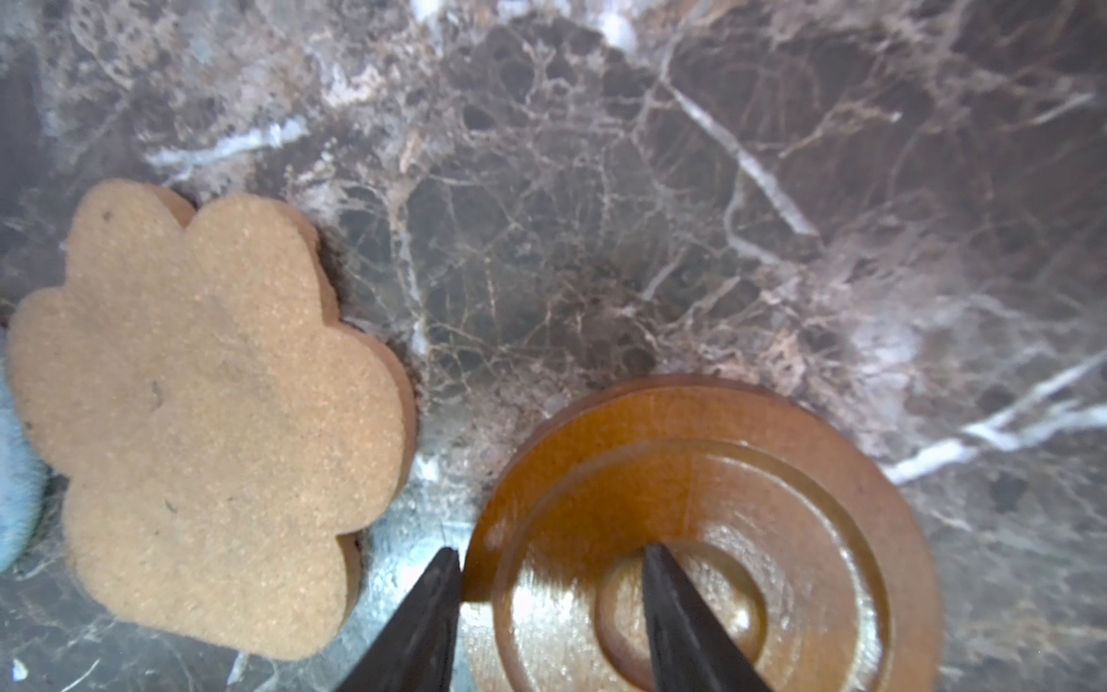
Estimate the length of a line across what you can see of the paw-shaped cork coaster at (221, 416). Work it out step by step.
True size ~ 12.5 cm
Edges: (149, 625), (260, 198)
Size in the image = sqrt((260 - 149)**2 + (625 - 198)**2) = 441 px
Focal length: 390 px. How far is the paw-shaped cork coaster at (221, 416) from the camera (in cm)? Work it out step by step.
Depth = focal length * true size / size in the image = 390 * 12.5 / 441 = 11.1 cm
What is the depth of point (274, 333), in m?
0.10
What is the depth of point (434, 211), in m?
0.10
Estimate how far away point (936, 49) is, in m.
0.08
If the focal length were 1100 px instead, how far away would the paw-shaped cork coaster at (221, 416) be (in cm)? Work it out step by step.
Depth = focal length * true size / size in the image = 1100 * 12.5 / 441 = 31.2 cm
